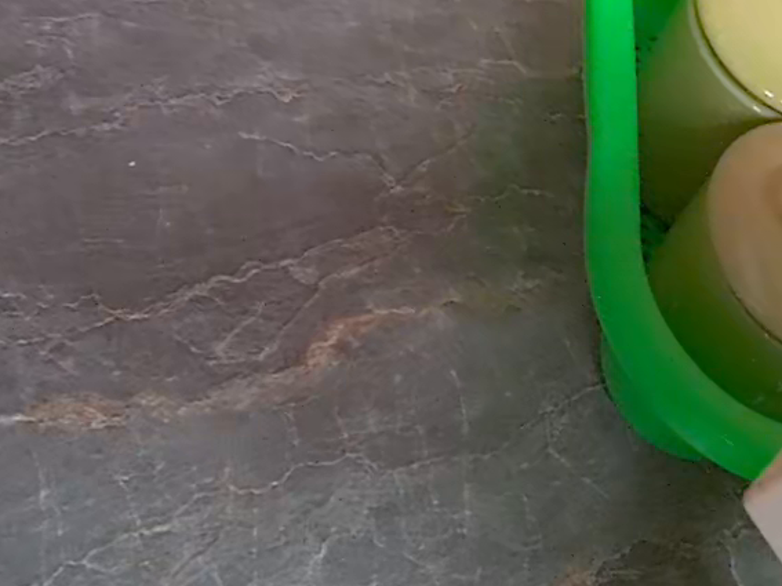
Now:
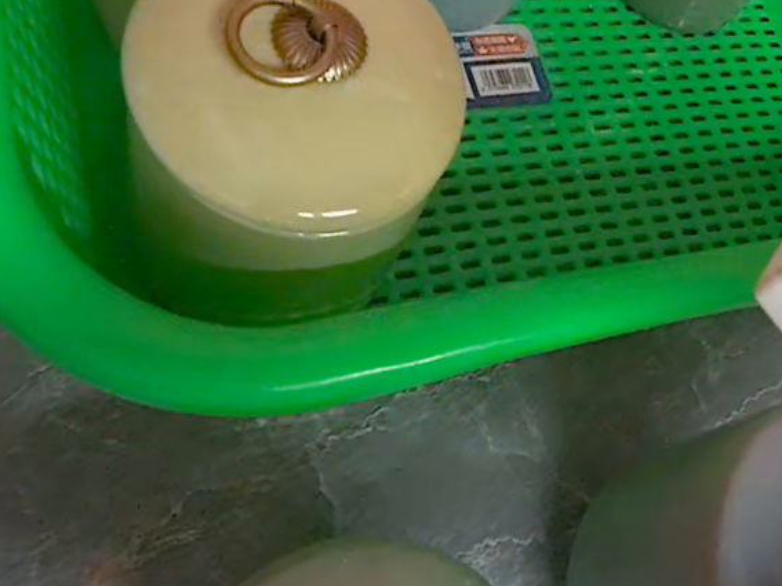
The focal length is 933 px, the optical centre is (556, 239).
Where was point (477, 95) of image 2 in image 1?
out of view
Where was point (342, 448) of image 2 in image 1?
[750, 542]
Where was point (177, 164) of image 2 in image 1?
[740, 288]
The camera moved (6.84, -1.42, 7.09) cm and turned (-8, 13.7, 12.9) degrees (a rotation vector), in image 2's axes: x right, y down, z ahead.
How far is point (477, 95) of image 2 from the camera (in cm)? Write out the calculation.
Same point in image 1: out of view, so can't triangulate
Depth by eye ≈ 35.0 cm
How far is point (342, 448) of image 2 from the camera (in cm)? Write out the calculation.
Same point in image 1: (750, 542)
Lens distortion: small, but non-square pixels can throw off triangulation
Depth by eye ≈ 28.3 cm
